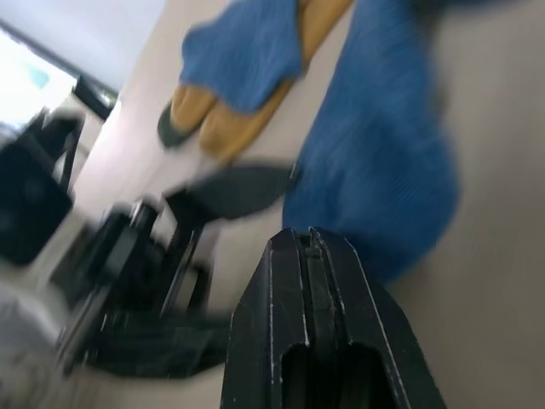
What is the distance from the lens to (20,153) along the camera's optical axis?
0.121 meters

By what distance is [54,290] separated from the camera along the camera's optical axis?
0.439 feet

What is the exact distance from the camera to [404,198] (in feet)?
0.302

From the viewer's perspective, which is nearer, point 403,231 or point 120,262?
point 403,231

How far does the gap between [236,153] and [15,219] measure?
0.112 m

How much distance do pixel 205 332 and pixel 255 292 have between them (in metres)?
0.039

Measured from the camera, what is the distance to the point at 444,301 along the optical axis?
0.264 feet

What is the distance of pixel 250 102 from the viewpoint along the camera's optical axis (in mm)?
191

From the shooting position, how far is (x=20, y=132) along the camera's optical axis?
13.2 cm

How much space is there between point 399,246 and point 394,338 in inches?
1.45

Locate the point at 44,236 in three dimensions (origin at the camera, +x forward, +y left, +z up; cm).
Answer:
(12.7, 8.5, -1.2)

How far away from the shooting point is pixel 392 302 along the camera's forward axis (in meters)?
0.063

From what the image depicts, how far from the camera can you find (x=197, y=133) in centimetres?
25.4

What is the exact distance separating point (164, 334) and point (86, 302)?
39 mm

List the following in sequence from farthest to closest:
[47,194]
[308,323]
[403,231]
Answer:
1. [47,194]
2. [403,231]
3. [308,323]

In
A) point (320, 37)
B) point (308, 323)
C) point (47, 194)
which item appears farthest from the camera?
point (320, 37)

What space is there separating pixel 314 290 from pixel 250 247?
91 millimetres

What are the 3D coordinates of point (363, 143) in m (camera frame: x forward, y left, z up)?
(0.106, -0.030, 0.020)

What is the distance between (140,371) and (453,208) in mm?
103

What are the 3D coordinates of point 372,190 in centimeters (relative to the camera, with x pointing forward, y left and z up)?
(9.8, -3.0, 0.4)

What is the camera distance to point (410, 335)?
2.29 inches

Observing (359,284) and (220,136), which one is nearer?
(359,284)

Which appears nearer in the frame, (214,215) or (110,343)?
(110,343)
